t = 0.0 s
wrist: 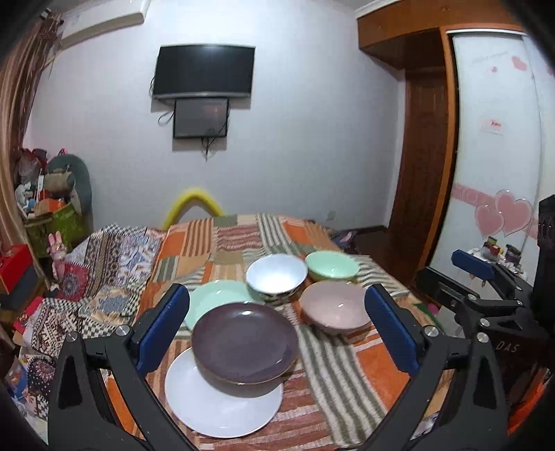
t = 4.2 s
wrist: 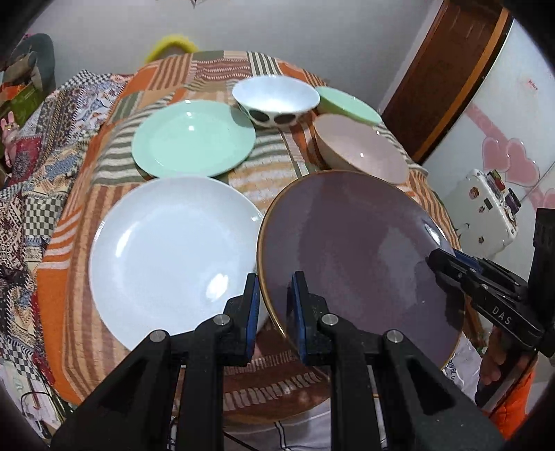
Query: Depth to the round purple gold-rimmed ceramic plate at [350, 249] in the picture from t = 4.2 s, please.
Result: Around 15.7 cm.
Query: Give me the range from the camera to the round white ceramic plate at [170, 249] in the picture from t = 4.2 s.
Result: That's 19.4 cm.
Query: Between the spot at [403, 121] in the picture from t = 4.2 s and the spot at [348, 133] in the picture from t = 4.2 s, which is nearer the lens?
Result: I'd say the spot at [348, 133] in the picture from t = 4.2 s.
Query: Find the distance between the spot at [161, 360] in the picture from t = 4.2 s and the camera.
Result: It's roughly 5.2 cm from the lens.
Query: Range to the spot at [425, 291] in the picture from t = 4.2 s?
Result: About 15.1 cm.
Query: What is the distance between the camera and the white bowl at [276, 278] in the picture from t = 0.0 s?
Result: It's about 54.4 cm away.
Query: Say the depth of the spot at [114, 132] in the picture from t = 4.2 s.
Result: Depth: 26.9 cm.
